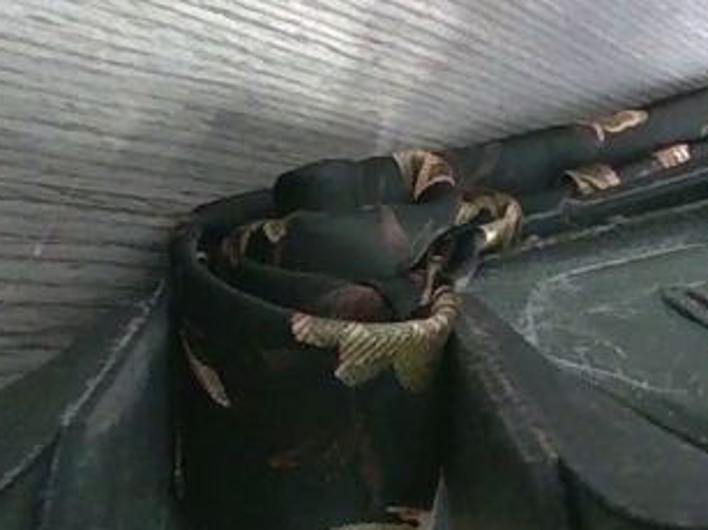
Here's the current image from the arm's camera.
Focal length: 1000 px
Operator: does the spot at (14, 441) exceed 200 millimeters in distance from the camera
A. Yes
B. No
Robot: B. No
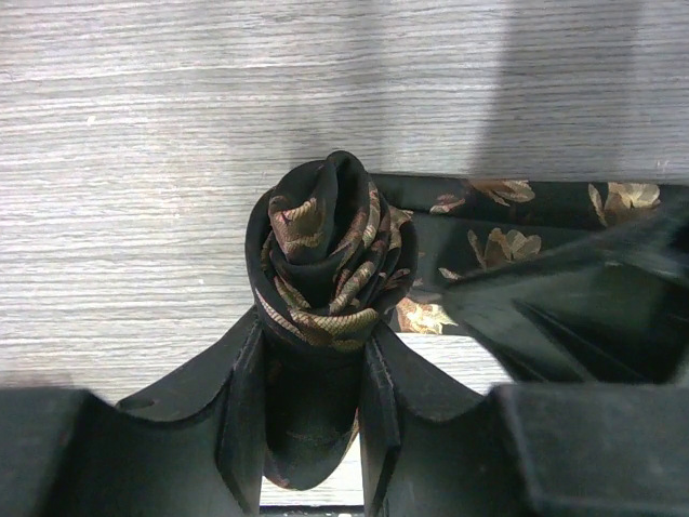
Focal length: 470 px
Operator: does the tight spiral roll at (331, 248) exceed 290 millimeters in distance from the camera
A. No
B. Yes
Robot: A. No
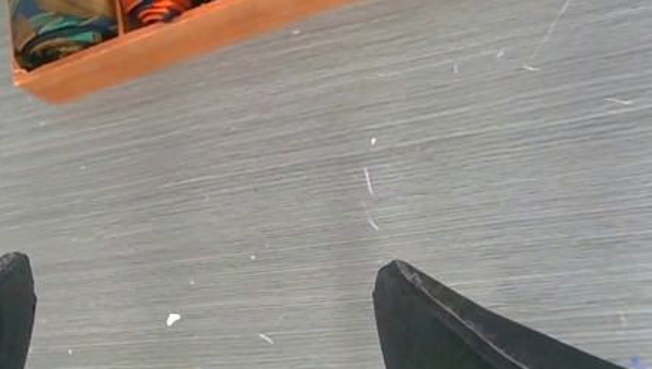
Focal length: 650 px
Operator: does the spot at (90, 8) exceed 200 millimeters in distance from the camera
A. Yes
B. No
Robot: A. Yes
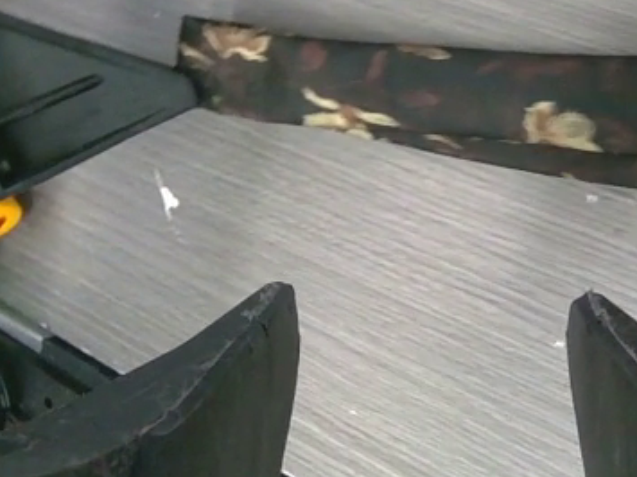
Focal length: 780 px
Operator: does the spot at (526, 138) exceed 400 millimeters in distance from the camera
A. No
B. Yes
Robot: A. No
